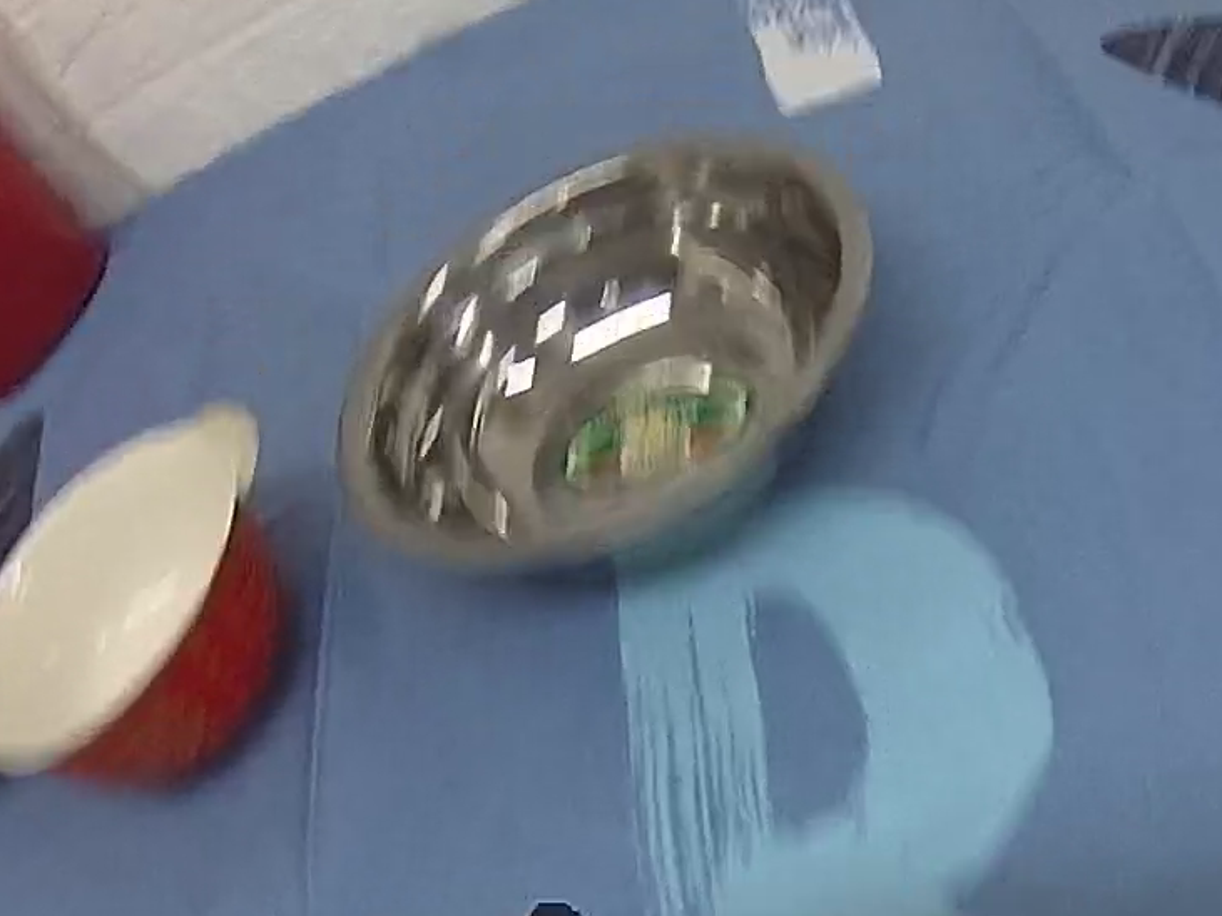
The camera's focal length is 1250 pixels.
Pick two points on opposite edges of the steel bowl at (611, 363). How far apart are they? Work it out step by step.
Real size ≈ 14.0 cm
Edge pixels: (373, 527), (853, 198)
Size in pixels = √((853 − 373)² + (527 − 198)²) = 582 px
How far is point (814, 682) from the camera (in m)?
0.276
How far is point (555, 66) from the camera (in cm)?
49.2
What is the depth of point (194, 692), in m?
0.292
